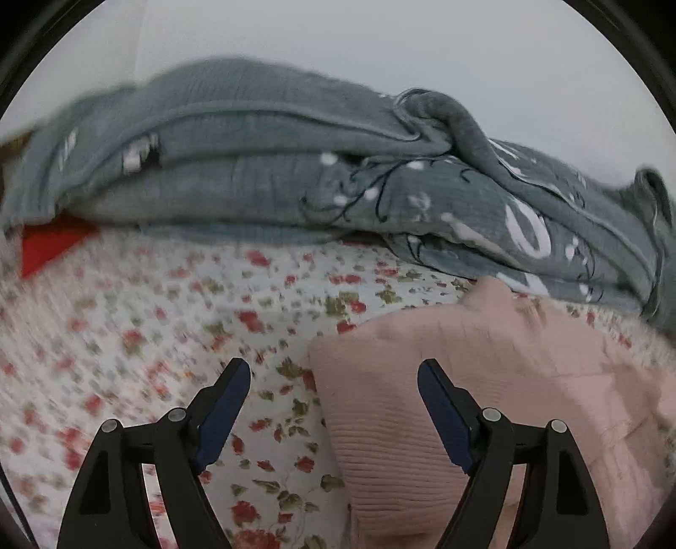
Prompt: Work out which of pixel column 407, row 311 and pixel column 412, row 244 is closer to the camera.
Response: pixel column 407, row 311

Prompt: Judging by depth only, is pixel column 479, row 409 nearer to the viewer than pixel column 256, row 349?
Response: yes

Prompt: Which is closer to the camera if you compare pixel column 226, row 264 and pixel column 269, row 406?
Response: pixel column 269, row 406

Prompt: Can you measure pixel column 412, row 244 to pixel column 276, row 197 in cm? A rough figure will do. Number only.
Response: 18

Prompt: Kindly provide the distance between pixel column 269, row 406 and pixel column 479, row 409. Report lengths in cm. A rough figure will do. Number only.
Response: 13

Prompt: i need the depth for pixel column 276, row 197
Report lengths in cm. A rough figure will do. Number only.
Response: 28

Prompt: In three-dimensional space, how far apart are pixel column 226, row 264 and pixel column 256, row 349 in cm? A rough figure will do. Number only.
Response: 15

